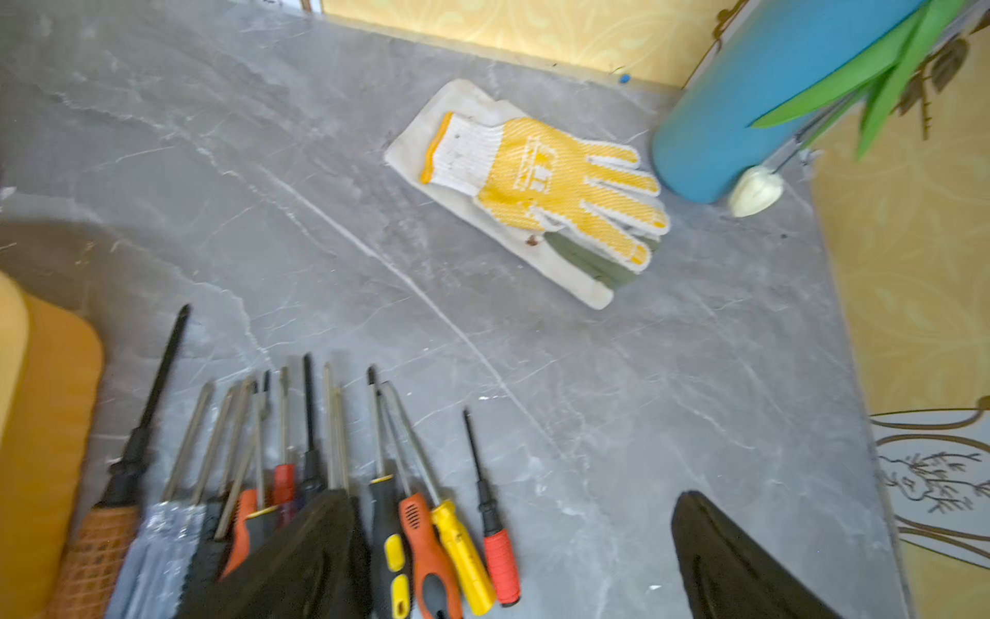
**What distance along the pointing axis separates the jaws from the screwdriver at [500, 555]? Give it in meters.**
0.084

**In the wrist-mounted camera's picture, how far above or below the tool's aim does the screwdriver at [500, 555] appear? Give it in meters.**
0.163 down

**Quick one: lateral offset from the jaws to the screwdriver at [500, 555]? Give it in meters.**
0.003 left

